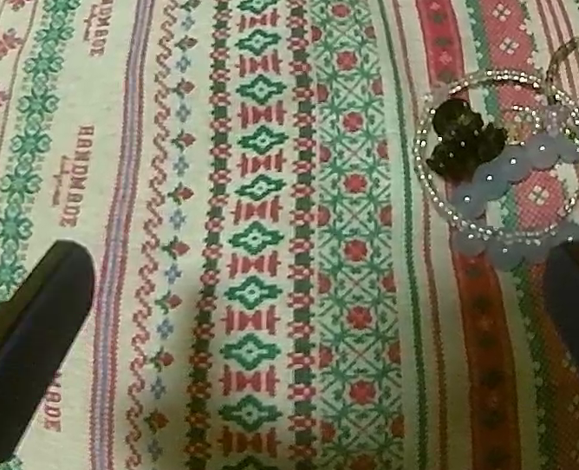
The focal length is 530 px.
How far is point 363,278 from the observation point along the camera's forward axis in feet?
0.526

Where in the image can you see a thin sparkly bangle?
(501, 80)

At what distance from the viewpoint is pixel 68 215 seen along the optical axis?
0.588ft

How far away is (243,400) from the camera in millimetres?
150

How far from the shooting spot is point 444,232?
0.533ft

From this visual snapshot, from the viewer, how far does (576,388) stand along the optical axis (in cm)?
14.2

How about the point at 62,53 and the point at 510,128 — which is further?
the point at 62,53

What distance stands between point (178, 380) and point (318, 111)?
0.100m

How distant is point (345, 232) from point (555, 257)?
0.243ft

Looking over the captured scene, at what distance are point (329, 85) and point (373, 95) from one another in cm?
1.6

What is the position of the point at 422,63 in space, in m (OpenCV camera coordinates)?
(0.047, -0.059, 0.177)

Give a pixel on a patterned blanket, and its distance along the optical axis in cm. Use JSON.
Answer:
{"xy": [182, 89], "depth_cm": 18.5}

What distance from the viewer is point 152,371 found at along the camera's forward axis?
15.8 cm

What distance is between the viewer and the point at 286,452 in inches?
5.70

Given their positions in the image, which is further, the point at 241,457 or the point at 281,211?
the point at 281,211

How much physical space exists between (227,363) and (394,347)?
0.048 metres

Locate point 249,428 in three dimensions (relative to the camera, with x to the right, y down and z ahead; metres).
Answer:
(-0.012, 0.057, 0.147)

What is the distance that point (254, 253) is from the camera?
0.166m

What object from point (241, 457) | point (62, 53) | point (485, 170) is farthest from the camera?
point (62, 53)
